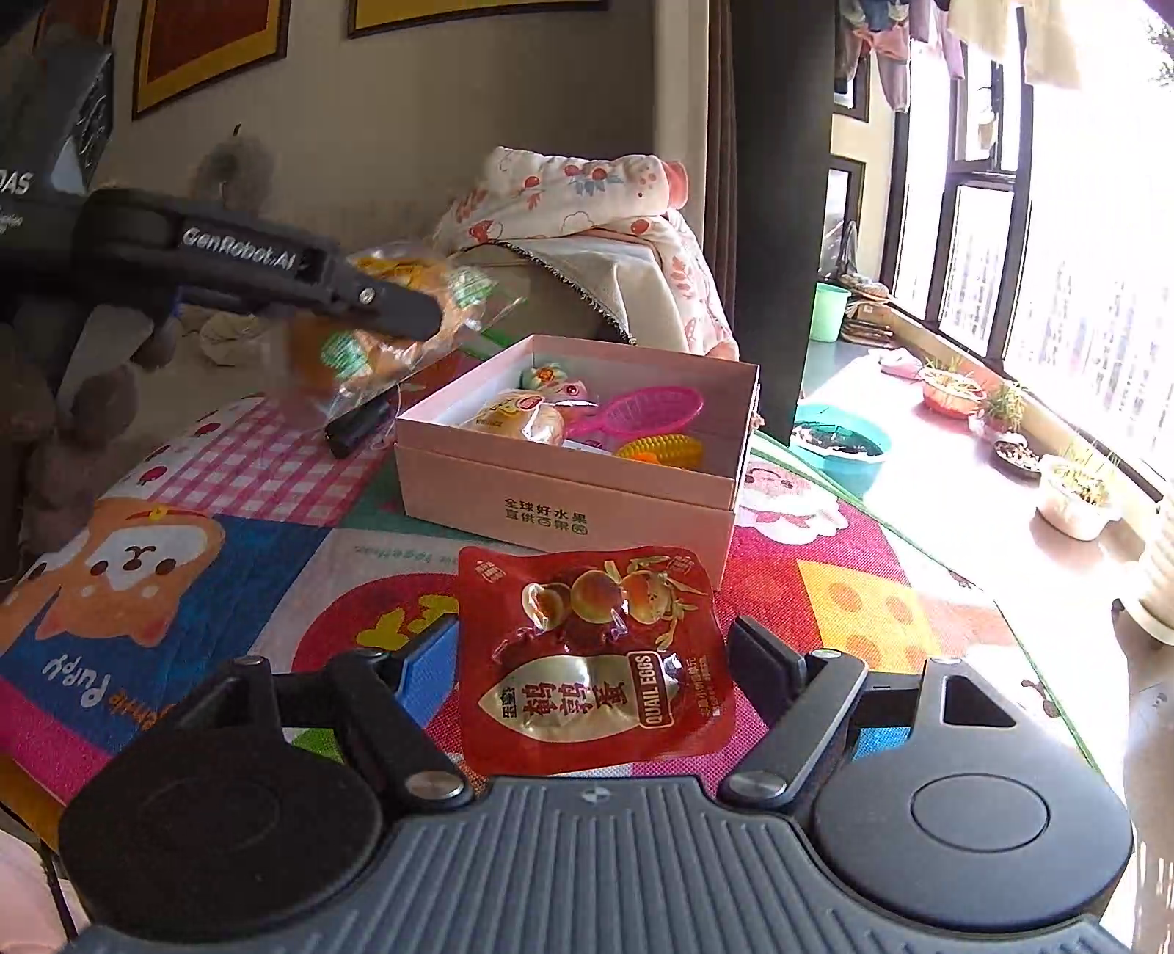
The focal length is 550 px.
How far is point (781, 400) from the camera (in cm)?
120.3
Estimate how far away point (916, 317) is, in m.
2.91
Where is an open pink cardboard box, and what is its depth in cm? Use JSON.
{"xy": [580, 470], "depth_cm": 27.9}
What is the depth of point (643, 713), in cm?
11.1
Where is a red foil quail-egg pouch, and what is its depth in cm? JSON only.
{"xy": [595, 661], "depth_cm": 11.6}
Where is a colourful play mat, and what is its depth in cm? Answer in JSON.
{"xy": [844, 588], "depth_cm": 29.5}
